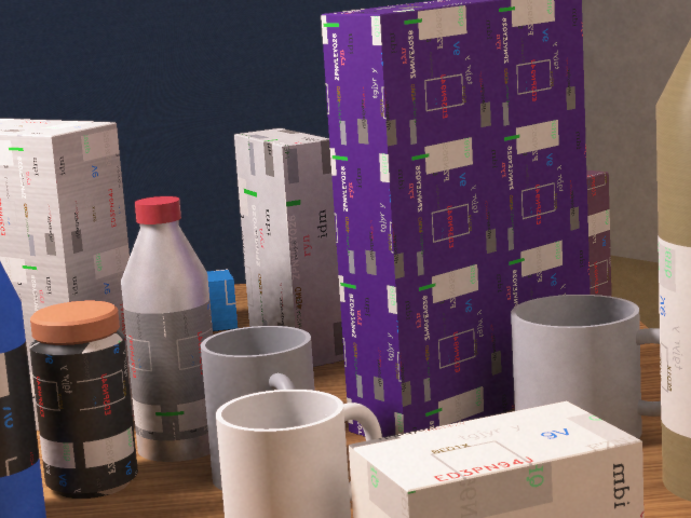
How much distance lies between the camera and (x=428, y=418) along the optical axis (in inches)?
39.80

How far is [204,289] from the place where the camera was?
100.1 centimetres

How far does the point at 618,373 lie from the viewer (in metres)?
0.968

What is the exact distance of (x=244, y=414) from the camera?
0.864 m

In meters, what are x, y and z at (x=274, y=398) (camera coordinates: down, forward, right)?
(0.082, 0.870, -0.041)

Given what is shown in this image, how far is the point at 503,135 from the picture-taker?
102.5 cm

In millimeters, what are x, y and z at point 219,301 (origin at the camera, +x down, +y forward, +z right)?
(38, 1320, -112)

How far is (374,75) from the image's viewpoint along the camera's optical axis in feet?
3.119

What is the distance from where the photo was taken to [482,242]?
1.024m

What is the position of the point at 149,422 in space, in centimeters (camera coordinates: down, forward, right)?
(11.1, 100.6, -13.3)

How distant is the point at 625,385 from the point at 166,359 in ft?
0.993

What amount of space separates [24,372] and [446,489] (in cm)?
28.9

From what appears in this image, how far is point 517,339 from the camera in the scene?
986mm

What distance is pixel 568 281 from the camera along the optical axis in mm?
1090

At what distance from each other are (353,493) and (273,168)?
42.2 cm

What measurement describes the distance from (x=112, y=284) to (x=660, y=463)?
403 millimetres

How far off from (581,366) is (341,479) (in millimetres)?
208
